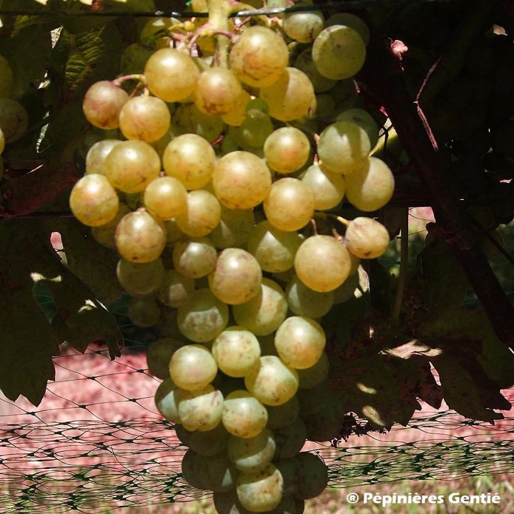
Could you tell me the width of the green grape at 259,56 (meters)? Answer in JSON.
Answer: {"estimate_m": 0.017}
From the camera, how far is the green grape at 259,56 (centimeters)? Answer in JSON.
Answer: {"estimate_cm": 33.7}
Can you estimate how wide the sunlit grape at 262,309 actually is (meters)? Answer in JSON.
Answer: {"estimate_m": 0.016}
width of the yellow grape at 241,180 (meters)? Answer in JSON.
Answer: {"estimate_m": 0.017}
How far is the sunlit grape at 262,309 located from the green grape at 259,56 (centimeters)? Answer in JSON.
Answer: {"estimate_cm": 7.5}
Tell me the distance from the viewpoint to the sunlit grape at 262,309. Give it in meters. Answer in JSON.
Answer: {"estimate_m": 0.357}
